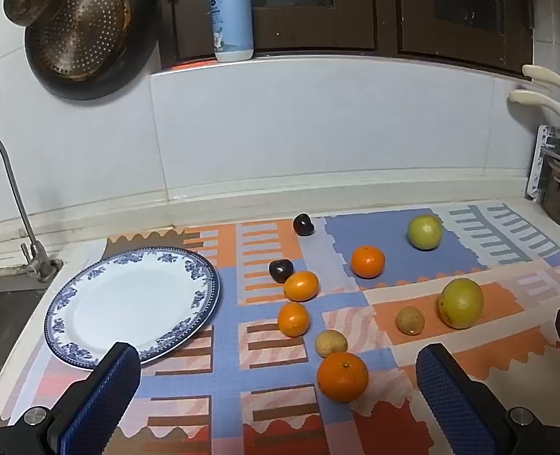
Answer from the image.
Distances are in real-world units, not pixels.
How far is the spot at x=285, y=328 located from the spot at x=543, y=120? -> around 0.676 m
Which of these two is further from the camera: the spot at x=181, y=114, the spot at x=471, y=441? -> the spot at x=181, y=114
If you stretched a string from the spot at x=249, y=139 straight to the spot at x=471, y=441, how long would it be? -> around 0.478 m
